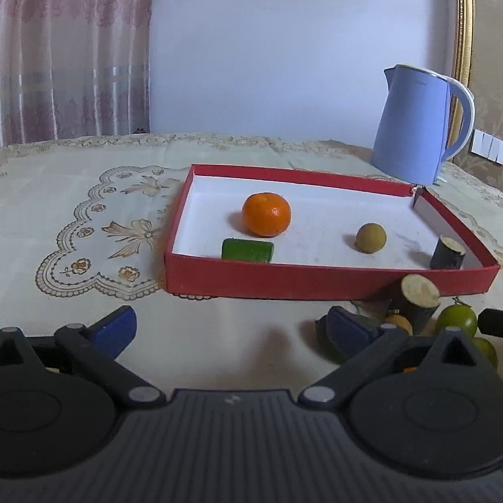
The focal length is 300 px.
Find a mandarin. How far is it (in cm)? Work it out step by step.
Position in the image: (266, 211)
Endpoints: (242, 214), (290, 214)
Span in the image = 290 - 242 = 48 px
Physical span ~ 4.5 cm
Depth = focal length * physical span / span in the image = 300 * 4.5 / 48 = 28.1 cm
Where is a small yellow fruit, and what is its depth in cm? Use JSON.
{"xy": [371, 236], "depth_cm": 26.1}
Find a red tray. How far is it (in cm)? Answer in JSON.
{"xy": [408, 220], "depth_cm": 34.2}
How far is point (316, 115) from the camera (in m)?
1.087
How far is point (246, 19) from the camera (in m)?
0.953
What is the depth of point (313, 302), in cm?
21.0
